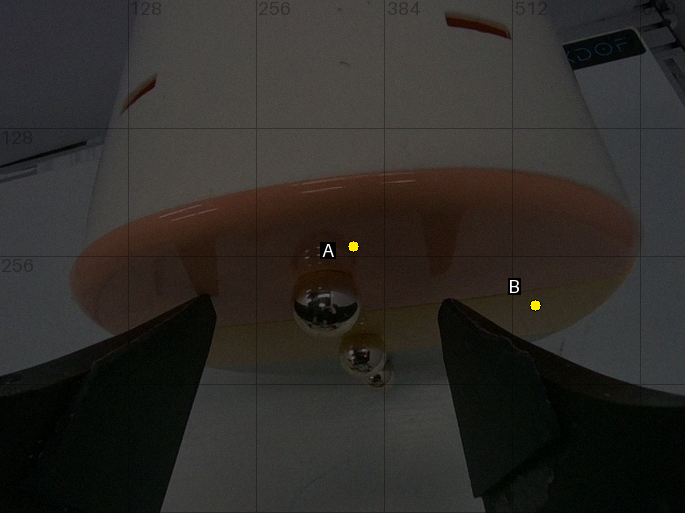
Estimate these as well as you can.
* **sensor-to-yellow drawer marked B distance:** 18 centimetres
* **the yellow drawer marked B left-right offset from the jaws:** right 9 centimetres
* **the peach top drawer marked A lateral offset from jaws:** right 1 centimetre
